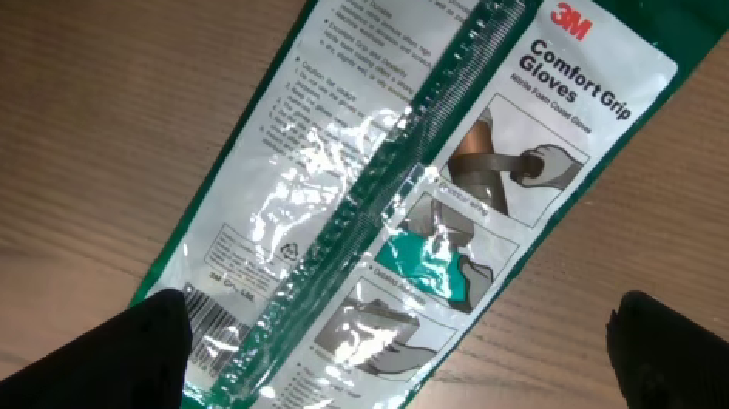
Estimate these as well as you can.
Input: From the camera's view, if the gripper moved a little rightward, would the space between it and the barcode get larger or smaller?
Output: larger
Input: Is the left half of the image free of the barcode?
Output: no
